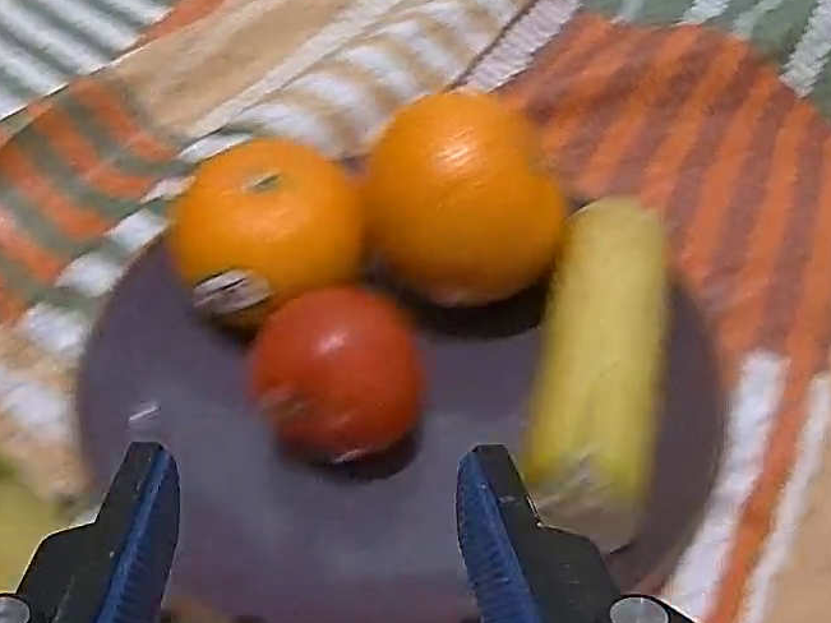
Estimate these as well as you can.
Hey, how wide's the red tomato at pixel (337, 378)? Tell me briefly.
About 1.8 inches.
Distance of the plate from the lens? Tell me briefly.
7.6 inches, roughly.
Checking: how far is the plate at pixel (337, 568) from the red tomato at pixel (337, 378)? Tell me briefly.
Around 2.0 inches.
